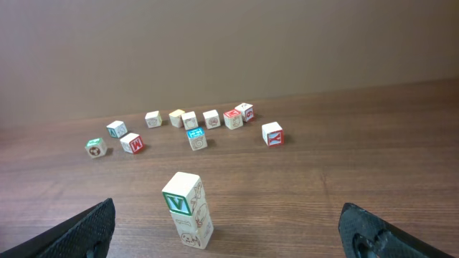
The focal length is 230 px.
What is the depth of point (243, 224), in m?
0.288
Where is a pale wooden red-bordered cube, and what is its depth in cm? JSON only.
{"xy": [131, 140], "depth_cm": 47.2}
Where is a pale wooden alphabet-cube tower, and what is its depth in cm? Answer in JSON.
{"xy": [183, 193], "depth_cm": 22.7}
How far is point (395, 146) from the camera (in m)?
0.361
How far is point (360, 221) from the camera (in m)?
0.080
